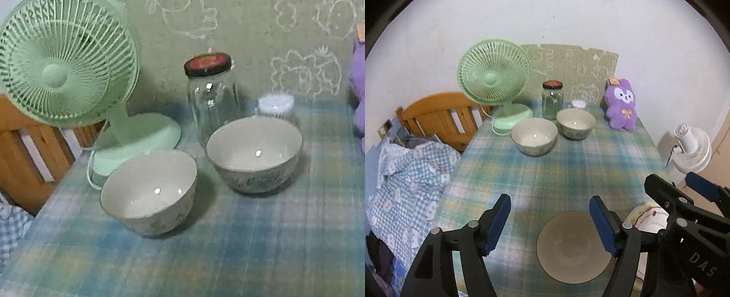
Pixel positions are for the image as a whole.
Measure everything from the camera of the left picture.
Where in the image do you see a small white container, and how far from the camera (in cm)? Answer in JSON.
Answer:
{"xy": [276, 106], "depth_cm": 49.5}

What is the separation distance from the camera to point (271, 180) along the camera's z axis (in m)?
0.41

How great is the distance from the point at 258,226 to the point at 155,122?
0.32m

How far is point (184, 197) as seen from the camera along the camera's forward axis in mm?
385

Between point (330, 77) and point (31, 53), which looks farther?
point (330, 77)

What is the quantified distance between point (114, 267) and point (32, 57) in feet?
0.96

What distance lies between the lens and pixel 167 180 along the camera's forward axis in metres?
0.46

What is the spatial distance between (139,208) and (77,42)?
23.0 centimetres

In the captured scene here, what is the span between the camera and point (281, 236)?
1.268 ft

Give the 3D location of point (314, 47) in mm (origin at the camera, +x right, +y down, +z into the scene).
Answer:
(215, -181, 552)

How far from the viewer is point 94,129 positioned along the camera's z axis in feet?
2.52

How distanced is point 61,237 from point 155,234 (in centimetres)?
17.3

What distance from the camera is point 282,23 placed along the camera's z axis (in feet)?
1.79

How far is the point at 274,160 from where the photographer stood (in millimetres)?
460

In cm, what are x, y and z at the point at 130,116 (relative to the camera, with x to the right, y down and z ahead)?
(-11.5, -7.3, 76.3)

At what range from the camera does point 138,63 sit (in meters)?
0.46

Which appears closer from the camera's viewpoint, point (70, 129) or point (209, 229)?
point (209, 229)

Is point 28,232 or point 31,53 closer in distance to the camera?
point 31,53
